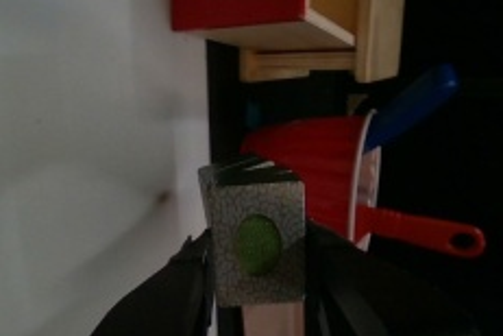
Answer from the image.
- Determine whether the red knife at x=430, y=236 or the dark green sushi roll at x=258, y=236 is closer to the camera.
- The red knife at x=430, y=236 and the dark green sushi roll at x=258, y=236 differ in depth, and the closer of them is the dark green sushi roll.
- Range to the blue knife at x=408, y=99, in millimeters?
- Seen from the camera, the blue knife at x=408, y=99 lies at a depth of 272 mm.
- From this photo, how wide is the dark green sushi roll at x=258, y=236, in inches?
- The dark green sushi roll at x=258, y=236 is approximately 0.7 in in width.
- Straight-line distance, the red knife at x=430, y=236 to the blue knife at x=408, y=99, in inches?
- The distance from the red knife at x=430, y=236 to the blue knife at x=408, y=99 is 3.5 in.
